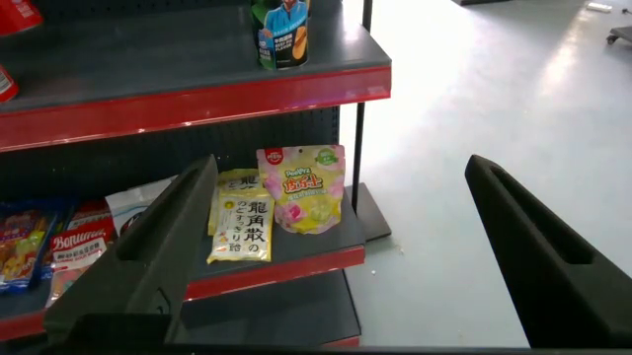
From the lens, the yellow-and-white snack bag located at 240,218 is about 0.735 meters away.
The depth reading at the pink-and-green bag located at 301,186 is 0.668 meters.
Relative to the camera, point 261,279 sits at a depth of 0.695 meters.
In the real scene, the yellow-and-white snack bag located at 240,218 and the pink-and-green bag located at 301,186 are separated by 0.173 meters, point to point.
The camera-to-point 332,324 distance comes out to 0.990 meters.
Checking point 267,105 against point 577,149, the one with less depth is point 267,105.
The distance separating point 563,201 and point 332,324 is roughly 1.342 meters.
